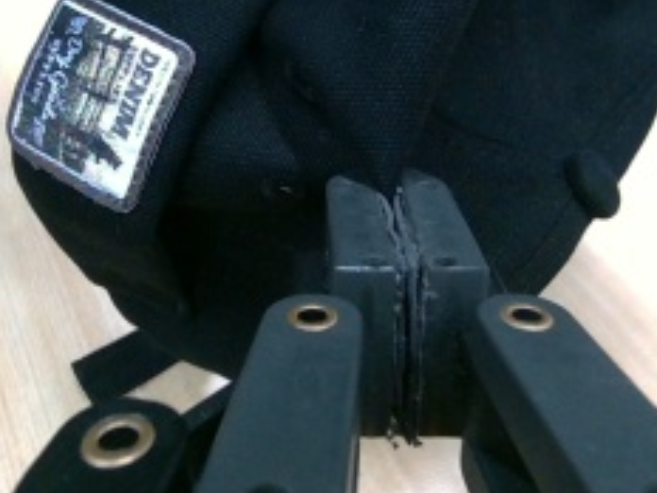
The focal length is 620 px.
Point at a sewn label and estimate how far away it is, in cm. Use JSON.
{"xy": [109, 69], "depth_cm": 11.2}
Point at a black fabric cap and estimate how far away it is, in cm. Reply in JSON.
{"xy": [426, 15], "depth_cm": 9.3}
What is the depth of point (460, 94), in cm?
13.8
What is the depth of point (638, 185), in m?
0.265
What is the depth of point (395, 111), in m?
0.095
